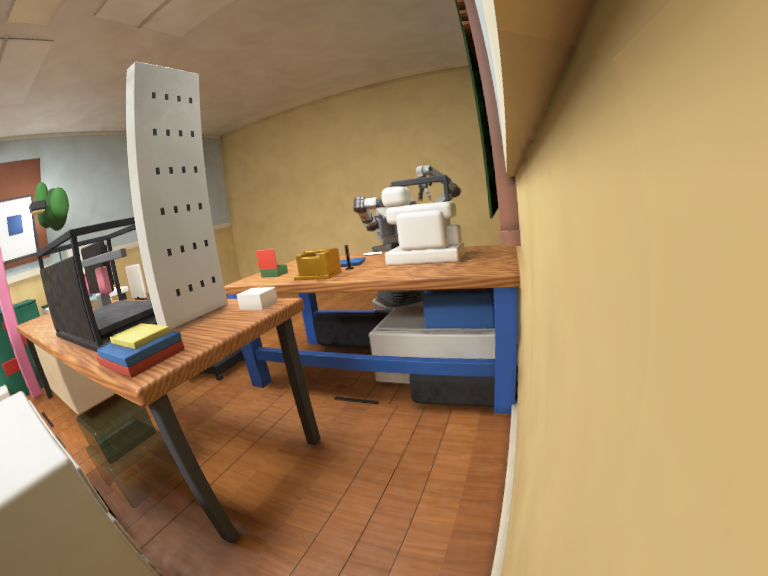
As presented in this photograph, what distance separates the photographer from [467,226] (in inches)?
180.57

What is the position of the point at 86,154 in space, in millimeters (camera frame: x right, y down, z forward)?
(-4109, -1844, 3165)

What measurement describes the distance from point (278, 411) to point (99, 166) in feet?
14.50

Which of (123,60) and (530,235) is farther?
(123,60)

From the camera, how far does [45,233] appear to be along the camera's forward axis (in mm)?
2703

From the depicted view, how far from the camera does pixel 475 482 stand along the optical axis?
4.020ft

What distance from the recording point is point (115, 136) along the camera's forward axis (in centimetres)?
356.6

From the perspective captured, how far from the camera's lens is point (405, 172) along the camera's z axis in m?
4.68

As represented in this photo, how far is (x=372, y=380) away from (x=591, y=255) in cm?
220.1

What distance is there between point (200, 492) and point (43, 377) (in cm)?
285.1

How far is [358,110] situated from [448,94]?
1.37 meters

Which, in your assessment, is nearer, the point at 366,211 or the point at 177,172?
the point at 177,172

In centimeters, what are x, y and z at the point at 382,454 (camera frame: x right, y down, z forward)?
(-0.7, 79.5, 149.2)

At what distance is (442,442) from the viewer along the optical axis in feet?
4.99

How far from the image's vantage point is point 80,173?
3125 millimetres

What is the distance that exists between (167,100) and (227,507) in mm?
1785

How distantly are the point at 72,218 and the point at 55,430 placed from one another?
117.06 inches

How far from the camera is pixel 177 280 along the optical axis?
122.8 centimetres

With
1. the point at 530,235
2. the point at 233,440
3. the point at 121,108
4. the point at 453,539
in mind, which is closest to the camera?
the point at 530,235

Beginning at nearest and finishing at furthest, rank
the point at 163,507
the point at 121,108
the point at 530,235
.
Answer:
the point at 530,235, the point at 163,507, the point at 121,108

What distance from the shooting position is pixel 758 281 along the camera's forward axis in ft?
0.08

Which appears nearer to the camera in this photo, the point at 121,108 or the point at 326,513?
the point at 326,513

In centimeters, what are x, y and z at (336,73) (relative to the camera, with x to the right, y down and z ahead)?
(-62.7, -282.9, 384.7)
